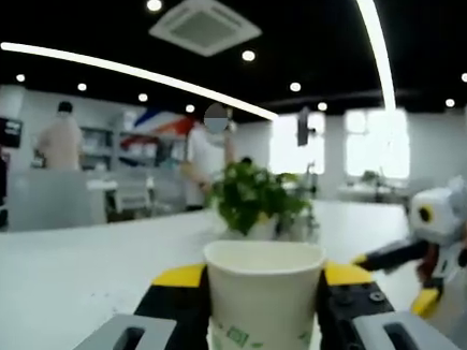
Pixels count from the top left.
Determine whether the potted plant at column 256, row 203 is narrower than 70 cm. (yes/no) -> yes
